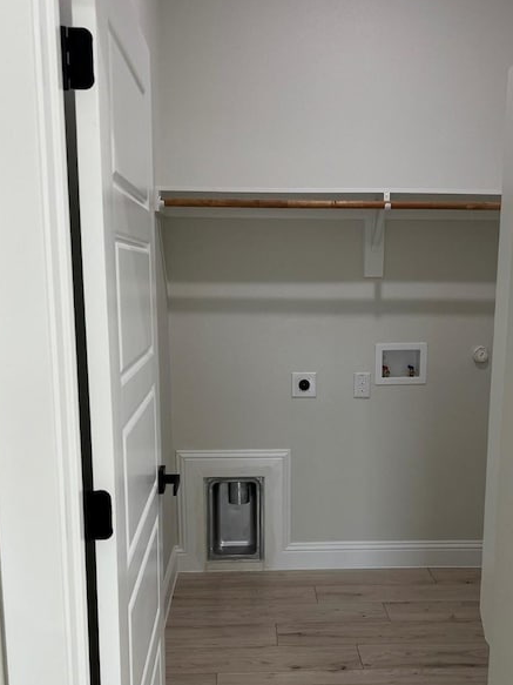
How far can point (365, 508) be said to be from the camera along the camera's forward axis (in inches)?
130

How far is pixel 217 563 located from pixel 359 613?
2.49 ft

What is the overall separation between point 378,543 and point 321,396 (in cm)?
78

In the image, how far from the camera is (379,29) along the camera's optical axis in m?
3.13

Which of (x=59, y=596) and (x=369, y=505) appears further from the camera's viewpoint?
(x=369, y=505)

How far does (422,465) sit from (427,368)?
0.47m

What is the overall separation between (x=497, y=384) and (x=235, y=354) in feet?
5.09

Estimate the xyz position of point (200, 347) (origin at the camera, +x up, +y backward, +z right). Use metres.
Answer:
(-0.02, -3.24, -0.26)

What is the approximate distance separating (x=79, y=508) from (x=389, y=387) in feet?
7.75

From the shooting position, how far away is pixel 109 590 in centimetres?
115

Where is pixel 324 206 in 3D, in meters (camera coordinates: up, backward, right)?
(0.55, -2.88, 0.28)

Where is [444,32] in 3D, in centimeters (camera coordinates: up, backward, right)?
(134, -313, 82)

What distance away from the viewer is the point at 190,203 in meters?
2.85

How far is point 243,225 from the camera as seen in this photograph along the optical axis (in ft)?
10.4

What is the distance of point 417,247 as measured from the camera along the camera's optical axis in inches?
126

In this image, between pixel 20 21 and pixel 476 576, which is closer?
pixel 20 21

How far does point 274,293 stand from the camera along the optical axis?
322 cm

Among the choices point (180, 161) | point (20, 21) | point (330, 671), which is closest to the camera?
point (20, 21)

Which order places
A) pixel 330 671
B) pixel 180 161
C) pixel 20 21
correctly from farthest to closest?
pixel 180 161 → pixel 330 671 → pixel 20 21

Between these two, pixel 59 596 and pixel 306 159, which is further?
pixel 306 159

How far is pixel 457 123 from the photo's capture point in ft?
10.4

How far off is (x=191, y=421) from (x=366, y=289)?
101 centimetres

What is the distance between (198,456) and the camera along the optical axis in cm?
327
